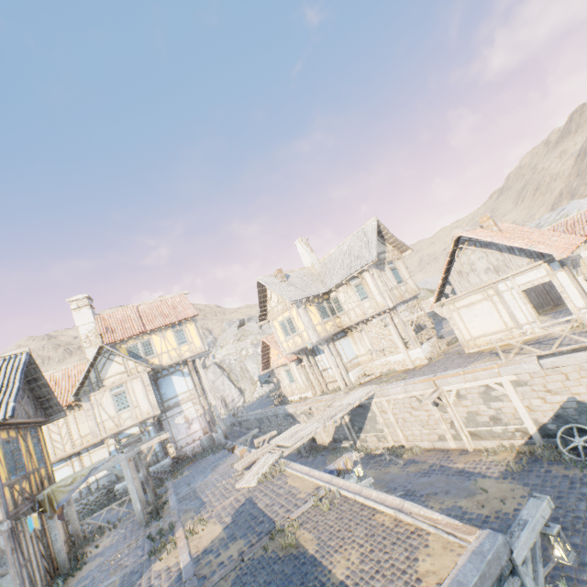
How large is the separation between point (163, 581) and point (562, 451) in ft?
44.2

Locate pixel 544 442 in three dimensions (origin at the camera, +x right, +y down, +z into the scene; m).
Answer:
(9.54, 5.67, 11.16)

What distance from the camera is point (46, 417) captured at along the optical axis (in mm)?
14594

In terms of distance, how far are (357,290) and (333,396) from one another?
293 inches

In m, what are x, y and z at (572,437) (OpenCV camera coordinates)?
(10.13, 5.24, 10.64)

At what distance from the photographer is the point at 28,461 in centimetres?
1182

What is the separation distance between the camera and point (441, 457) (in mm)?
13789

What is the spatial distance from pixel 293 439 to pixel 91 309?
19.2 m

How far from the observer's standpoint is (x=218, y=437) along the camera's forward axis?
2236 centimetres

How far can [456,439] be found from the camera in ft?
45.8

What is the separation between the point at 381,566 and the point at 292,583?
1857 mm

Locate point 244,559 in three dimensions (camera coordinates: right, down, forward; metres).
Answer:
(-1.19, 6.43, 7.11)

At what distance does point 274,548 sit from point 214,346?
59729 mm

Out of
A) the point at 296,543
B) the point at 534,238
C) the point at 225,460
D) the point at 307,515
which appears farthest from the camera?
the point at 225,460

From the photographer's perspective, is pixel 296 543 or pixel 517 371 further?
pixel 517 371

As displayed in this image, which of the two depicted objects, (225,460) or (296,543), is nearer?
(296,543)

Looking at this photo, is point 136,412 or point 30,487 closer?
point 30,487

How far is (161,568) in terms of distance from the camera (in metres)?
8.40

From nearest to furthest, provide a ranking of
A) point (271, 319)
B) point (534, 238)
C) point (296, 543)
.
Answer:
point (296, 543), point (534, 238), point (271, 319)

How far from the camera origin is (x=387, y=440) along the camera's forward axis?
56.0ft

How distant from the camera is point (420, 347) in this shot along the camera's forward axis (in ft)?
60.1

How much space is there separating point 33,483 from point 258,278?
50.9 ft

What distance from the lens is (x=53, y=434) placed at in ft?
63.1
